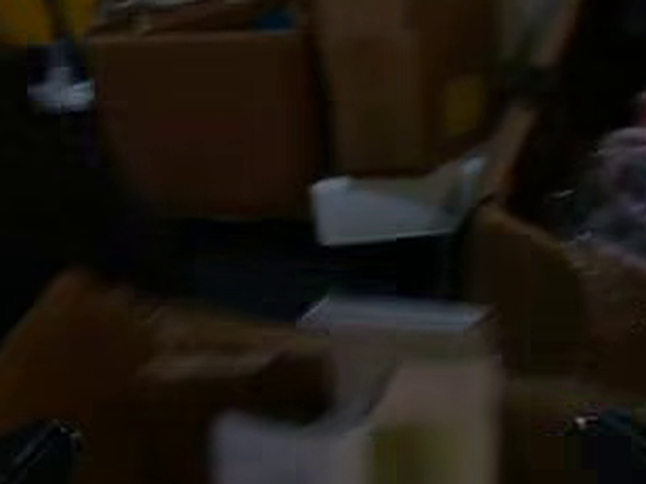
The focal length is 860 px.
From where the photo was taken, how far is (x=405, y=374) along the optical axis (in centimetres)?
29.7

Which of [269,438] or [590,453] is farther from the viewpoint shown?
[269,438]

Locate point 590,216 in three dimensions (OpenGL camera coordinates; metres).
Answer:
(0.194, 0.017, -0.644)

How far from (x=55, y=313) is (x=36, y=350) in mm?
17

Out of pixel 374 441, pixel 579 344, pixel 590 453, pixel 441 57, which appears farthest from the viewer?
pixel 441 57

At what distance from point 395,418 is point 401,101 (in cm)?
68.3

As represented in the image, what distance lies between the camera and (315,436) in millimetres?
304

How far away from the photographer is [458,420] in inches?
11.59

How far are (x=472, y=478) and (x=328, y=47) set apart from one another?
2.357ft

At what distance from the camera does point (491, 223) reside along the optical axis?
67.0 cm

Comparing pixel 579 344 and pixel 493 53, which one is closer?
pixel 579 344

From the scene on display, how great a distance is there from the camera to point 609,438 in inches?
4.03

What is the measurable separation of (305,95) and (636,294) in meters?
0.507

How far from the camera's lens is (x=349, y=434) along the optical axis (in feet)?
0.985

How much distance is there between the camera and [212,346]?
1.079 ft

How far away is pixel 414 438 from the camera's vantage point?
297 mm

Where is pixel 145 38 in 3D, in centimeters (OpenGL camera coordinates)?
(-20.1, 22.8, -98.4)

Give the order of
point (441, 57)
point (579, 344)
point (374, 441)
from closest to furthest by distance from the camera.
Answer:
point (374, 441) → point (579, 344) → point (441, 57)

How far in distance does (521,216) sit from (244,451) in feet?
1.482

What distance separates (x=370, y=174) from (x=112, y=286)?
2.184ft

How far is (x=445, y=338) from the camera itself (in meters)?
0.302

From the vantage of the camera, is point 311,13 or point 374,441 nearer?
point 374,441

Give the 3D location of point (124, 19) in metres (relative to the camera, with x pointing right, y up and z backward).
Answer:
(-0.229, 0.254, -1.003)
